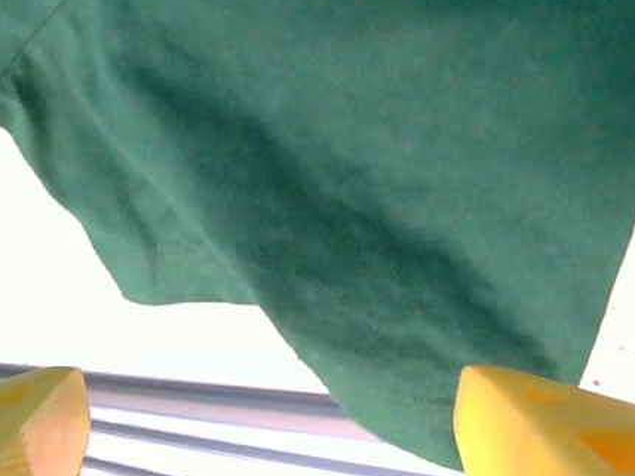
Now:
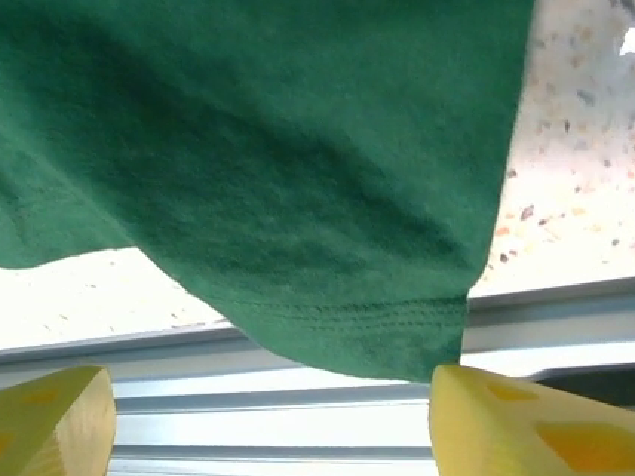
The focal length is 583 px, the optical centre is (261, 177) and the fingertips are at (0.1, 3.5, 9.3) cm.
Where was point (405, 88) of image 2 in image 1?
[521, 217]
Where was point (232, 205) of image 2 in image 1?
[351, 292]
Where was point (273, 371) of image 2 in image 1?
[363, 442]
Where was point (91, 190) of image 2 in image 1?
[233, 258]
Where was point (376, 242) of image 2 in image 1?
[476, 347]
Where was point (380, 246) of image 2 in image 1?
[479, 352]
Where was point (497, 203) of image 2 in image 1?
[596, 332]
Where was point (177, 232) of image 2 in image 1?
[301, 309]
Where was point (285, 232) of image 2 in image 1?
[394, 324]
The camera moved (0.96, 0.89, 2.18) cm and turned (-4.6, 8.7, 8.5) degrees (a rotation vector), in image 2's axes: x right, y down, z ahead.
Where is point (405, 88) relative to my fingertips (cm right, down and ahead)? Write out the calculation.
Match in image 1: (521, 217)
Lens distortion: small
With the camera's turn undone = (521, 217) rotated by (4.6, -8.7, -8.5) degrees = (421, 139)
Parallax in y = 139 − 88 = 51 px
Pixels from centre = 139 − 177 = -38 px
Depth = (focal length × move down − pixels from centre × move ahead) / parallax = (583 × 0.89 − (-38) × 2.18) / 51 = (518.87 − (-82.84)) / 51 = 601.71 / 51 = 11.8 cm
Right of the camera = (x − centre x) × depth / focal length = (405 − 261) × 11.8 / 583 = 2.9 cm
Down from the camera = (y − centre y) × depth / focal length = (88 − 177) × 11.8 / 583 = -1.8 cm
Offset = (right, down, depth) − fingertips = (2.9, -1.8, 11.8) − (0.1, 3.5, 9.3) = (2.8, -5.3, 2.5) cm
Between the fingers? no
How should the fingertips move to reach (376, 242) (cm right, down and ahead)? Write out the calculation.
Match in image 1: (476, 347)
Lens distortion: small
With the camera's turn undone = (476, 347) rotated by (4.6, -8.7, -8.5) degrees = (395, 266)
Parallax in y = 266 − 242 = 24 px
Pixels from centre = 266 − 177 = 89 px
Depth = (focal length × move down − pixels from centre × move ahead) / parallax = (583 × 0.89 − 89 × 2.18) / 24 = (518.87 − 194.02) / 24 = 324.85 / 24 = 13.5 cm
Right of the camera = (x − centre x) × depth / focal length = (376 − 261) × 13.5 / 583 = 2.7 cm
Down from the camera = (y − centre y) × depth / focal length = (242 − 177) × 13.5 / 583 = 1.5 cm
Offset = (right, down, depth) − fingertips = (2.7, 1.5, 13.5) − (0.1, 3.5, 9.3) = (2.6, -2.0, 4.2) cm
Between the fingers? no
